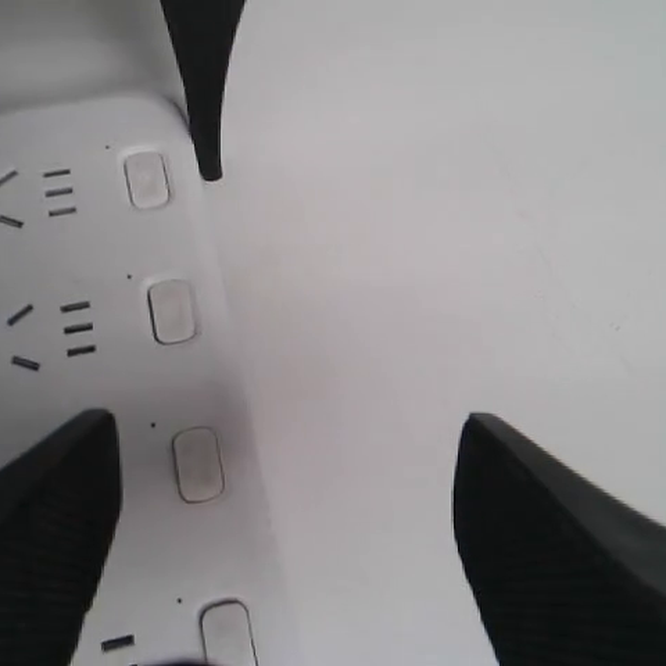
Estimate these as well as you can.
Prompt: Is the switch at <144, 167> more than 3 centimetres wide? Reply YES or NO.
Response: NO

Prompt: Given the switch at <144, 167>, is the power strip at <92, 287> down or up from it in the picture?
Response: Down

